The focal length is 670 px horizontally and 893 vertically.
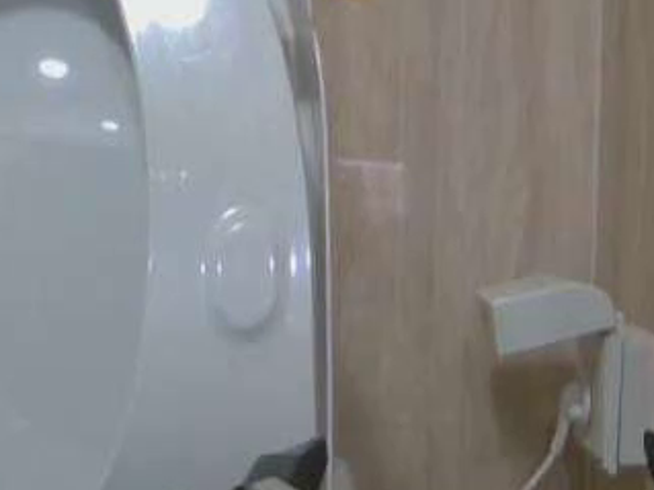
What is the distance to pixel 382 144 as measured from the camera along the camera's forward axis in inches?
26.68

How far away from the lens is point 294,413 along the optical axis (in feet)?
1.050

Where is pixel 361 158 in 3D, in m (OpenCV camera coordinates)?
(0.037, -0.065, 0.676)

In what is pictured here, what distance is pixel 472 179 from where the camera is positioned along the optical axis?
68.0cm

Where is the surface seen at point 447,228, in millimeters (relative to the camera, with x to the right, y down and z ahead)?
(125, -13, 675)

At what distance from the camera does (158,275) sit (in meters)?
0.336

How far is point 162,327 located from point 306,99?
115 mm

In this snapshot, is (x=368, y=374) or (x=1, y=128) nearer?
(x=1, y=128)

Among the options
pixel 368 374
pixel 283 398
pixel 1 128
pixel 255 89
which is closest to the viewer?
pixel 283 398

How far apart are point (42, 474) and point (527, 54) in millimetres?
531

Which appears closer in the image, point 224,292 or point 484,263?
point 224,292

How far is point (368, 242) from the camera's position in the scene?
0.672 m

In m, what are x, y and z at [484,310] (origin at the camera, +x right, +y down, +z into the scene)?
(0.128, 0.040, 0.528)

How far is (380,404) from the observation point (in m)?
0.667

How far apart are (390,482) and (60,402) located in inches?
13.71

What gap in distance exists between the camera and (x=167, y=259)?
0.338 meters

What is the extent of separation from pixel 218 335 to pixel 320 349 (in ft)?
0.162

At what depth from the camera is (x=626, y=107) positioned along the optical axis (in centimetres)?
63.4

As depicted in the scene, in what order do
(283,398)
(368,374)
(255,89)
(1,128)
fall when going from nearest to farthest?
1. (283,398)
2. (255,89)
3. (1,128)
4. (368,374)

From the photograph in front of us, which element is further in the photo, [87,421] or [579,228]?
[579,228]

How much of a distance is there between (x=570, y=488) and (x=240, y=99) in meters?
0.426

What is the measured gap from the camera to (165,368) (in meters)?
0.327

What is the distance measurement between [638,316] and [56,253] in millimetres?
481
